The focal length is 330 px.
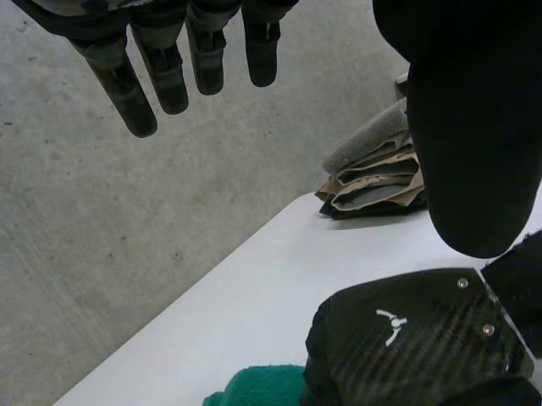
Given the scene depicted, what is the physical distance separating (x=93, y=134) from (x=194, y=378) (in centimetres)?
47.4

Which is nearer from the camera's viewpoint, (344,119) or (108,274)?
(108,274)

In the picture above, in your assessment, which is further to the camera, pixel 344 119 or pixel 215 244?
pixel 344 119

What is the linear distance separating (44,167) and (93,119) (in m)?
0.127

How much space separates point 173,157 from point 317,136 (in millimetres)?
551

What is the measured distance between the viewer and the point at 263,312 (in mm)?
496

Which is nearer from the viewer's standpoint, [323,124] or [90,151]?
[90,151]

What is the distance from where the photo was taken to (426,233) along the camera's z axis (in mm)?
499

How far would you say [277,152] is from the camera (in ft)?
3.196

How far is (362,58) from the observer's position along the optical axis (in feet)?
4.698

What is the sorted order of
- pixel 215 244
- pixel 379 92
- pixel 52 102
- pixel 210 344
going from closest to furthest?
pixel 210 344, pixel 52 102, pixel 215 244, pixel 379 92

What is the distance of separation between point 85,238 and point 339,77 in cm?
106.1

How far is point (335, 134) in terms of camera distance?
120.7cm

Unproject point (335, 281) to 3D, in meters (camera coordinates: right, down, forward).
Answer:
(0.094, 0.111, 0.487)

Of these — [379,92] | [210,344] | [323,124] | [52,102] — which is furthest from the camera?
[379,92]

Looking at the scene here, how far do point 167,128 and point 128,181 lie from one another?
0.154m

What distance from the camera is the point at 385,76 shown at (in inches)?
62.17

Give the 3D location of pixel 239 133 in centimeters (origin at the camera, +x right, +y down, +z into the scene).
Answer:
(-8.6, -19.2, 88.0)

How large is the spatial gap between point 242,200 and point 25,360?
1.738ft

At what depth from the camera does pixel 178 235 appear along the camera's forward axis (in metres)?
0.722

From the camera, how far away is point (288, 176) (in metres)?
0.995

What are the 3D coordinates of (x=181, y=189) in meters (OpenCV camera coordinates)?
(-0.201, -0.037, 0.741)

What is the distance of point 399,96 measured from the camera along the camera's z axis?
1656mm
